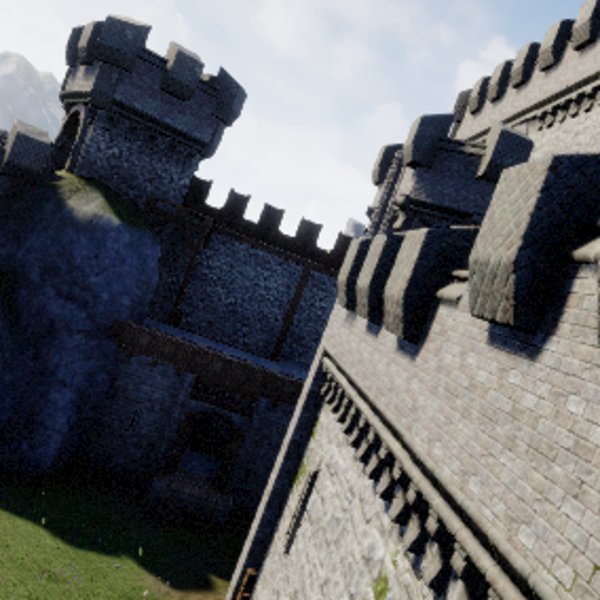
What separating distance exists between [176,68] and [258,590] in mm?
21488

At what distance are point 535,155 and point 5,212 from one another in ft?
69.6

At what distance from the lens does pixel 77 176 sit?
29.5 m

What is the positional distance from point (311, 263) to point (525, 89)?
1299 cm

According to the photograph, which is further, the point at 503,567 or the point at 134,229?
the point at 134,229

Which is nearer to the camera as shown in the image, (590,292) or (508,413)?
(590,292)

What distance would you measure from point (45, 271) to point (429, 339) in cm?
2000

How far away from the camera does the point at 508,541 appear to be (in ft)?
19.4

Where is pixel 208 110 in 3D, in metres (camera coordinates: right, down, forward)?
(-4.14, -8.75, 31.44)

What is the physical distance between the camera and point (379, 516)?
36.8 feet

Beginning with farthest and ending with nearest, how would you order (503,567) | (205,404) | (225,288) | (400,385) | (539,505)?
(225,288) → (205,404) → (400,385) → (503,567) → (539,505)

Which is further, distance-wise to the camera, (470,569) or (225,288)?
(225,288)

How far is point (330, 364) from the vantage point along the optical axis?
59.3 feet

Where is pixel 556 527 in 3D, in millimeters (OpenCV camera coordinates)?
(2069, 1816, 5308)

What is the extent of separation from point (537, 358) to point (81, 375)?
72.7ft

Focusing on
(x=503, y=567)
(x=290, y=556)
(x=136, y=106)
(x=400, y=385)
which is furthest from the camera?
(x=136, y=106)

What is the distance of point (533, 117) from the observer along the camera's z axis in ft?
92.5

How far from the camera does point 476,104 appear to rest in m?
35.9

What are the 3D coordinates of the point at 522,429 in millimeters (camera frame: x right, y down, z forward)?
(2162, 1246, 6392)

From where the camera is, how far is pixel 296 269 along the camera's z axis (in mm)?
34257

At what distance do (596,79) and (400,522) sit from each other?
63.2ft

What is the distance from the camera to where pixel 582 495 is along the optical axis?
202 inches

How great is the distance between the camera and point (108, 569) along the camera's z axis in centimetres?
2005
